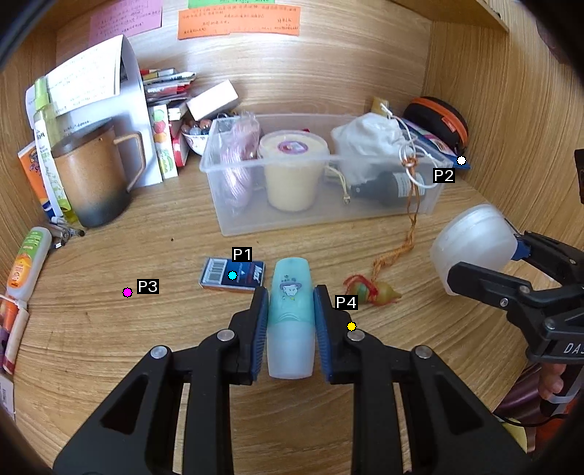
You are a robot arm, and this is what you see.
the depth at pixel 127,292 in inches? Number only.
5.8
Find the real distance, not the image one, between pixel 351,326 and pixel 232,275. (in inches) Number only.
4.1
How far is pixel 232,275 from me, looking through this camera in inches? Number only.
6.4
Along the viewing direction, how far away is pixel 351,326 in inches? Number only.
3.3
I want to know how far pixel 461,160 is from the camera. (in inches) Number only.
12.7
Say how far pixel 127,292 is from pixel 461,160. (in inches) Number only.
21.1
